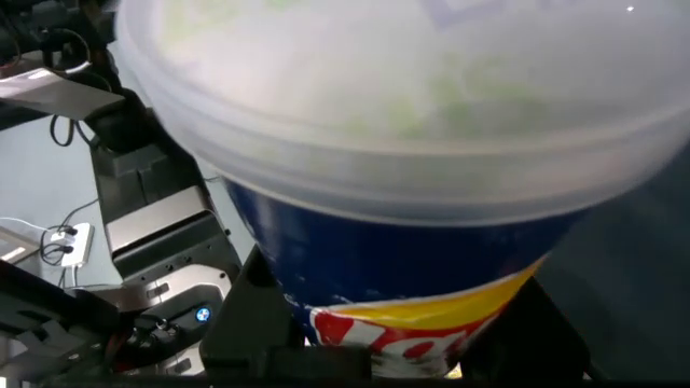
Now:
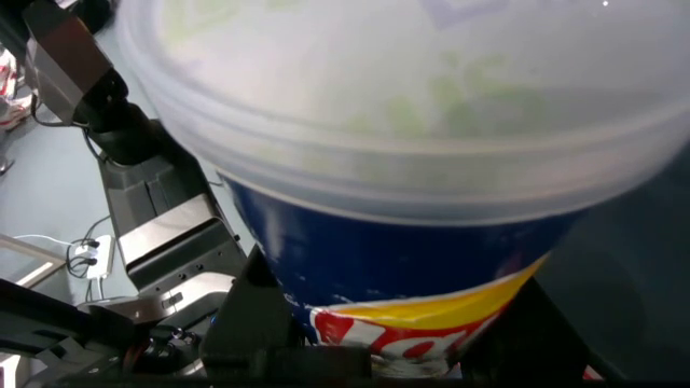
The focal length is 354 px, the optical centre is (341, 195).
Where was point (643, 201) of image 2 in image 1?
[628, 216]
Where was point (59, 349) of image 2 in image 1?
[42, 332]
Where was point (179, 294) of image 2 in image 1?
[165, 285]
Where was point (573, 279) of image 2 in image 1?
[560, 286]
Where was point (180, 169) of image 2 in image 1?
[174, 160]
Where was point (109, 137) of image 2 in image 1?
[103, 122]
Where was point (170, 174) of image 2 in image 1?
[164, 163]
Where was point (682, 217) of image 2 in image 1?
[663, 233]
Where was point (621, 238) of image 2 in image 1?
[606, 250]
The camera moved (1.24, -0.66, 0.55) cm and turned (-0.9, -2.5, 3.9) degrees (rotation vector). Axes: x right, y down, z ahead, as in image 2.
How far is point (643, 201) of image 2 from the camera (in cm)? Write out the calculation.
In image 1: (628, 216)
Lens distortion: small
Without the rotation = (628, 216) rotated by (0.9, 2.5, -3.9) degrees = (655, 190)
Parallax in x = 655 - 643 = 12 px
Pixels from centre = 655 - 341 = 314 px
Depth = (focal length * move right - pixels from centre * move ahead) / parallax = (354 * 1.24 - 314 * 0.55) / 12 = (438.96 - 172.7) / 12 = 266.26 / 12 = 22.2 cm
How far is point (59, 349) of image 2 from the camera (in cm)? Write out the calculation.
In image 1: (42, 332)
Lens distortion: small
Without the rotation = (42, 332) rotated by (0.9, 2.5, -3.9) degrees = (79, 340)
Parallax in x = 79 - 59 = 20 px
Pixels from centre = 79 - 341 = -262 px
Depth = (focal length * move right - pixels from centre * move ahead) / parallax = (354 * 1.24 - (-262) * 0.55) / 20 = (438.96 - (-144.1)) / 20 = 583.06 / 20 = 29.2 cm
